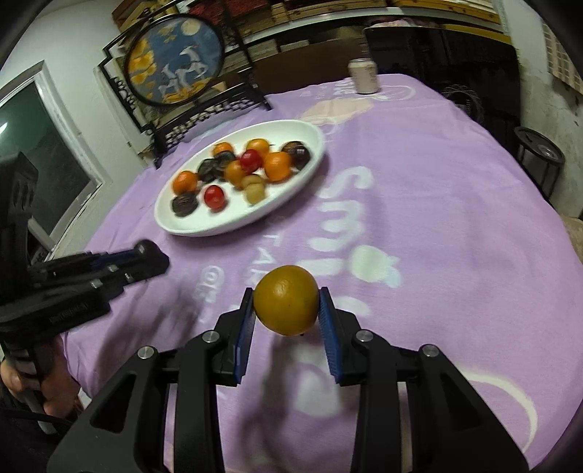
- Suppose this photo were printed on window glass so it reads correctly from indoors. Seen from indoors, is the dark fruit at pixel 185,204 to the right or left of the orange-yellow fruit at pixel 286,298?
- left
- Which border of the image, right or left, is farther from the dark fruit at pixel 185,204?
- right
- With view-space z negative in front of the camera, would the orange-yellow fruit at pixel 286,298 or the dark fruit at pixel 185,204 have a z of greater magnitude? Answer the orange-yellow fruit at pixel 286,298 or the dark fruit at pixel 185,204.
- the dark fruit
